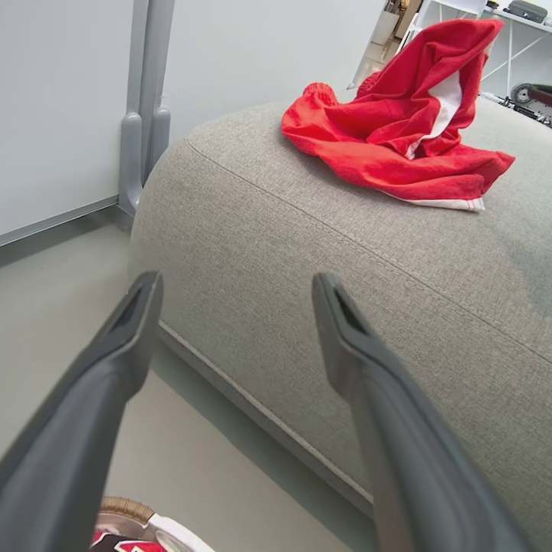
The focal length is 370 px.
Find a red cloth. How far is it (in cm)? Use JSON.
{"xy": [384, 139], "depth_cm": 36.0}
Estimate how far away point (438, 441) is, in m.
0.060
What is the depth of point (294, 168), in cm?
35.0
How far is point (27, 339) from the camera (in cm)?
52.1
